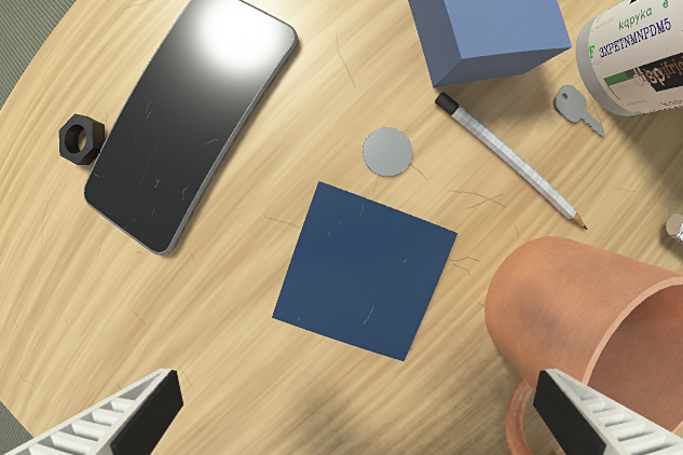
[request] Is the key near (575,108) leftward or rightward of the gripper?
[reply] Right.
[request] What's the left-right and up-down distance between where the gripper is pointing and the block near (485,16) in meters?
[reply] Right: 0.05 meters; up: 0.12 meters.
[request] How far in front of the tool tip does the coin near (387,151) sit along the gripper's pointing direction, ignoring sideways offset in meters?
[reply] 0.11 meters.
[request] I need to know which of the pencil near (508,156) and the tile near (363,272) is closer to the gripper fingertips.
[reply] The tile.
[request] How far is the phone near (186,115) from the end effector fingertips in meters?
[reply] 0.16 meters.
[request] Distance the end effector must still advance to come level with the mug near (574,320) in meters?
[reply] 0.03 meters.
[request] Depth estimate for the nut near (72,138), please. Answer in meters.
[reply] 0.19 meters.
